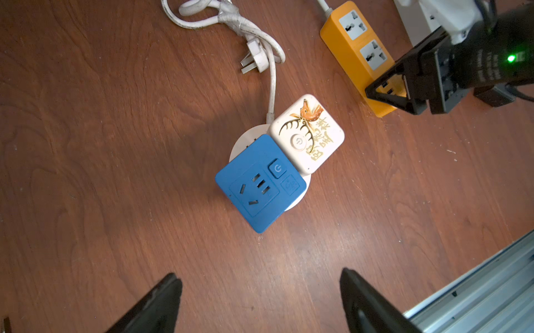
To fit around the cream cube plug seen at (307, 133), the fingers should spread 5.7 cm.
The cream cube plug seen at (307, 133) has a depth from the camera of 16.9 cm.
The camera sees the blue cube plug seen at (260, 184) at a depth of 15.8 cm.
